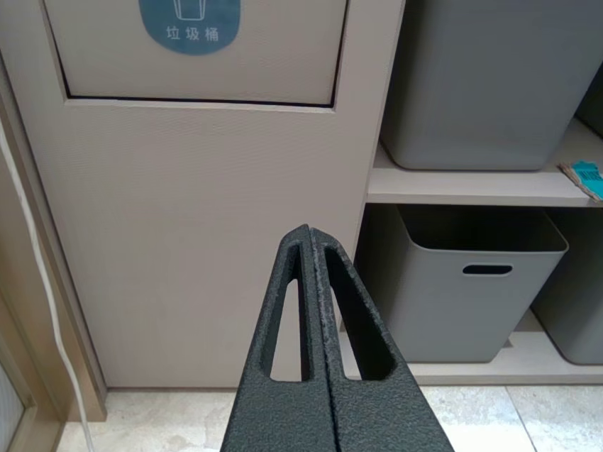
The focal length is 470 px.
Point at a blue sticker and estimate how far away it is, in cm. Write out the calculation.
Location: (192, 25)
Edge pixels: (145, 27), (238, 27)
Size in pixels = 238 - 145 = 93 px
Real size ≈ 9.5 cm
Depth = focal length × real size / size in pixels = 470 × 9.5 / 93 = 48.0 cm
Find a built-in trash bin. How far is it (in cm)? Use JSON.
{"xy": [457, 261], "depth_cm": 72.1}
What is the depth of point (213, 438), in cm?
82.5
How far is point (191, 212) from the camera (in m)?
0.619
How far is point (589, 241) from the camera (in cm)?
84.1
